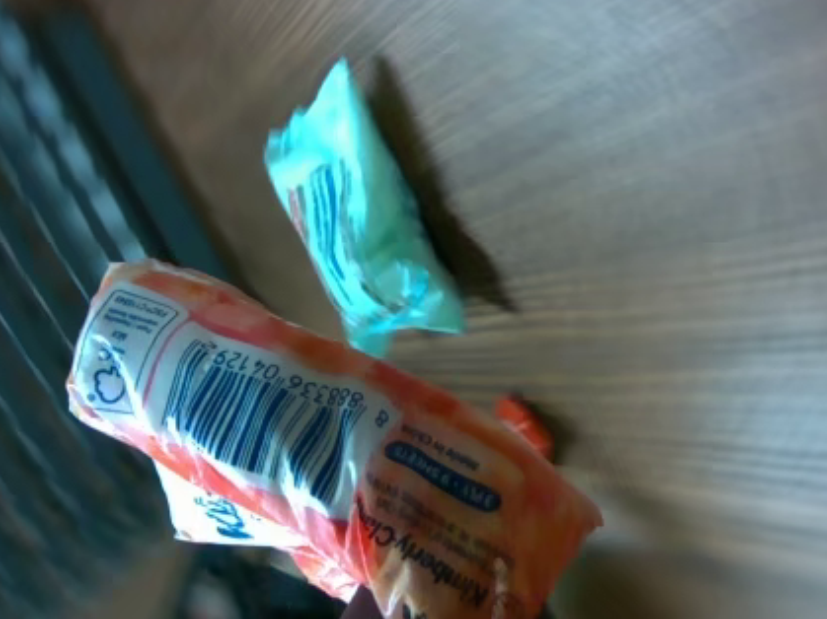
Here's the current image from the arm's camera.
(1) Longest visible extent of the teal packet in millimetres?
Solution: 103 millimeters.
